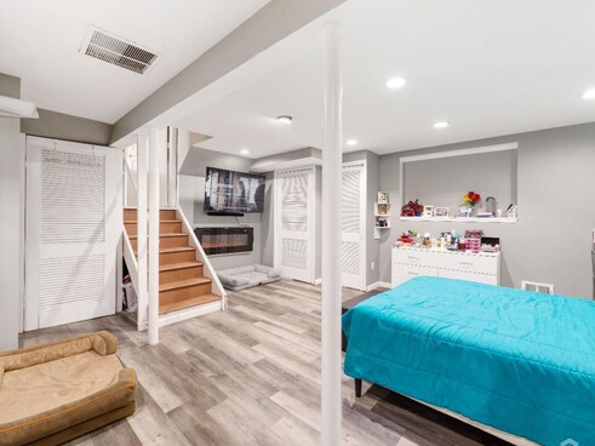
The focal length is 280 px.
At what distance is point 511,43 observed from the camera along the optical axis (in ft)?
5.90

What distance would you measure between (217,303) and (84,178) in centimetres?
229

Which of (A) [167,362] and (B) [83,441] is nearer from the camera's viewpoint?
(B) [83,441]

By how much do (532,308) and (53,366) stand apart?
12.2 ft

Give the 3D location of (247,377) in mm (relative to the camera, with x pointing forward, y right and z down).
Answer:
(2348, -407, 1263)

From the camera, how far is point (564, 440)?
4.24 ft

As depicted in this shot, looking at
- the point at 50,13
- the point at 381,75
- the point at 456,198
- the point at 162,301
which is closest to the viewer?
the point at 50,13

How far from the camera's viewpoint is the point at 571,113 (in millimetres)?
3038

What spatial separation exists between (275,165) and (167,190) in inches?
80.8

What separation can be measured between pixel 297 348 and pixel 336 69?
8.15 feet

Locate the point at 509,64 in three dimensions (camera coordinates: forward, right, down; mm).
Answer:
(2058, 1577, -1179)

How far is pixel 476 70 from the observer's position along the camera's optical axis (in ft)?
7.07

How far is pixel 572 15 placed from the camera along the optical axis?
155cm

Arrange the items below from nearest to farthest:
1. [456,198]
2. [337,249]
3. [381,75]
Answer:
[337,249], [381,75], [456,198]

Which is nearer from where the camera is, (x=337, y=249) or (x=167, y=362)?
(x=337, y=249)

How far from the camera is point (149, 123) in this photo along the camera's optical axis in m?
2.82

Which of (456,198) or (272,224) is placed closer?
(456,198)

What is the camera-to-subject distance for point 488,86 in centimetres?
243

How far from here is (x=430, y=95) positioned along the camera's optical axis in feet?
8.57

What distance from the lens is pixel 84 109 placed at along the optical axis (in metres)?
3.16

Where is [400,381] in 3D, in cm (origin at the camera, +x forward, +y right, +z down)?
(181, 65, 100)

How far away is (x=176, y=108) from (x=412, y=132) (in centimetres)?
298

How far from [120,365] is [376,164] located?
15.2ft
